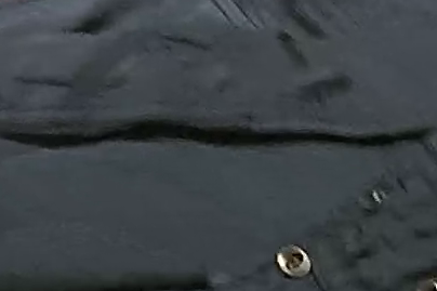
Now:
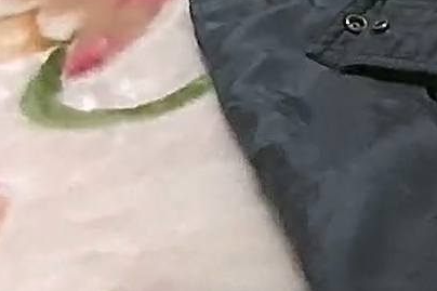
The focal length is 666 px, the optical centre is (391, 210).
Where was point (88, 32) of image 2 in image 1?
out of view
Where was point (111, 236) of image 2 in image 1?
out of view
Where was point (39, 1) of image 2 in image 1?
out of view
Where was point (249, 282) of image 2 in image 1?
out of view
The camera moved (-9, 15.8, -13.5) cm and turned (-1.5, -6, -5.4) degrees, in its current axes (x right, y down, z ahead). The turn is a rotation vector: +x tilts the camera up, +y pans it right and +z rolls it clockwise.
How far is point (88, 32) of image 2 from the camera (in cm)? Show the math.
In image 1: out of view, so can't triangulate
Estimated depth ≈ 30.1 cm
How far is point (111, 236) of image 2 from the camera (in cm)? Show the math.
In image 1: out of view, so can't triangulate
Estimated depth ≈ 18.1 cm
